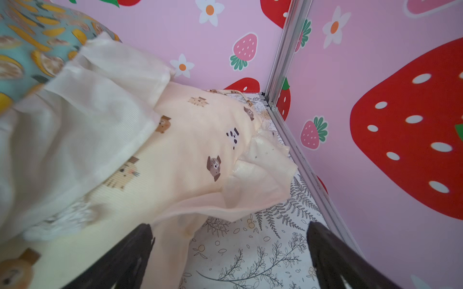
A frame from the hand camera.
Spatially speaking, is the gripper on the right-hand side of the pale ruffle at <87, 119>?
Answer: Yep
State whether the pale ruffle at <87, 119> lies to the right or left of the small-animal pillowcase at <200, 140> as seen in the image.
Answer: Left
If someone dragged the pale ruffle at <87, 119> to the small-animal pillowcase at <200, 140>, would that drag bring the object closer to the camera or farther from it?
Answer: Farther
